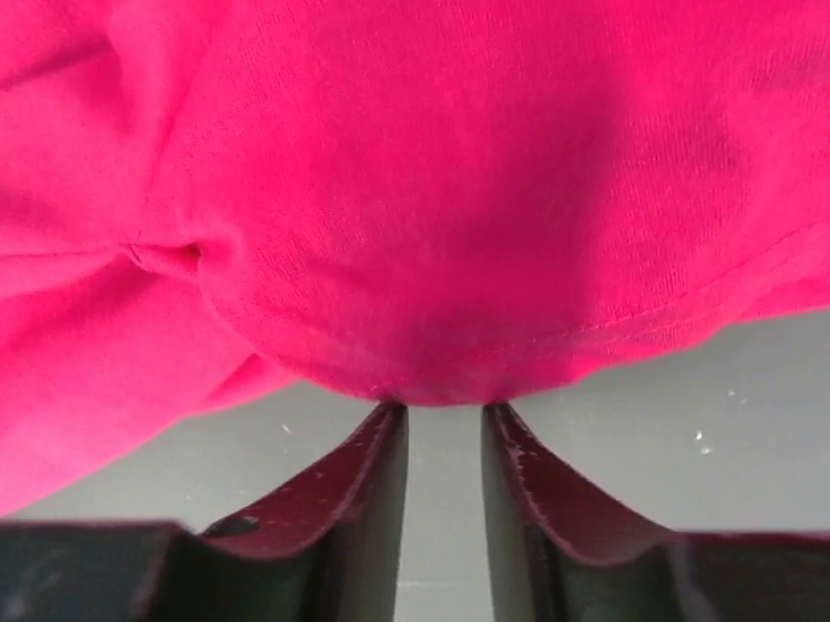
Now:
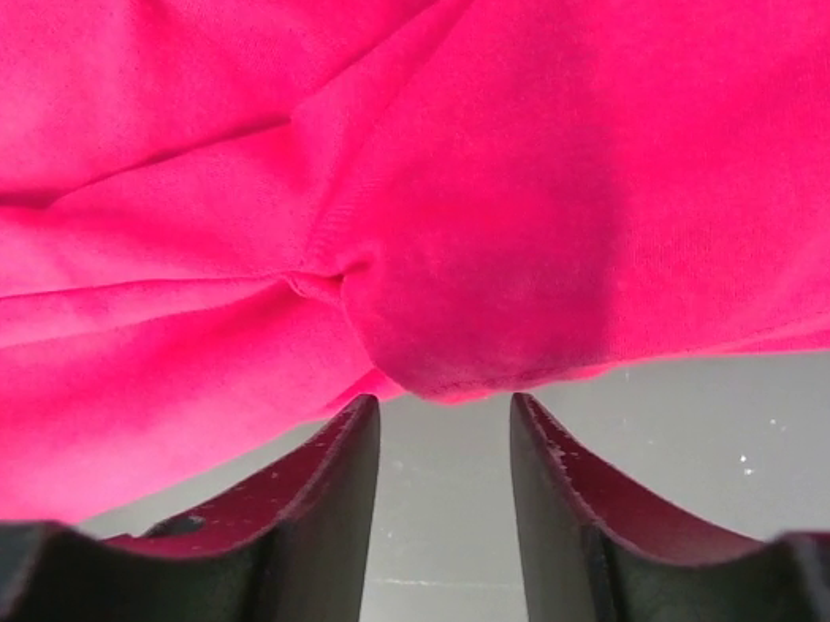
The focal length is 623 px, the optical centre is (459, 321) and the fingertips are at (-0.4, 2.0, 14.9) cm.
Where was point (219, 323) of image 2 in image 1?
[61, 306]
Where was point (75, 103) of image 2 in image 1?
out of view
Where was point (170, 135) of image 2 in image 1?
out of view
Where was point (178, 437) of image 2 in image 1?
[43, 440]
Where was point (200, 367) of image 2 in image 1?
[51, 358]
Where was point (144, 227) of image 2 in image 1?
out of view
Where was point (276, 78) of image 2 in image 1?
out of view
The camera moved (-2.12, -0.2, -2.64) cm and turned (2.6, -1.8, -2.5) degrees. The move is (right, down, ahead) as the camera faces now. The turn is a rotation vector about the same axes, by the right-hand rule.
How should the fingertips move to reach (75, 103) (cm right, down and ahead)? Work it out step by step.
In image 1: out of view, so can't triangulate
Estimated depth ~ 15.4 cm
Right of the camera ~ -9.6 cm
Down from the camera ~ -5.5 cm
From the fingertips = (right, down, depth) - fingertips = (-9.6, -5.5, 15.4) - (-0.4, 2.0, 14.9) = (-9.2, -7.5, 0.5) cm
Is that point where the fingertips would close? no
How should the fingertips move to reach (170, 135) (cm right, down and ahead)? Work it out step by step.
In image 1: out of view, so can't triangulate
Estimated depth ~ 15.0 cm
Right of the camera = (x - centre x) * depth / focal length = (170 - 459) * 15.0 / 623 = -7.0 cm
Down from the camera = (y - centre y) * depth / focal length = (135 - 321) * 15.0 / 623 = -4.5 cm
From the fingertips = (right, down, depth) - fingertips = (-7.0, -4.5, 15.0) - (-0.4, 2.0, 14.9) = (-6.6, -6.5, 0.1) cm
Is that point where the fingertips would close? no
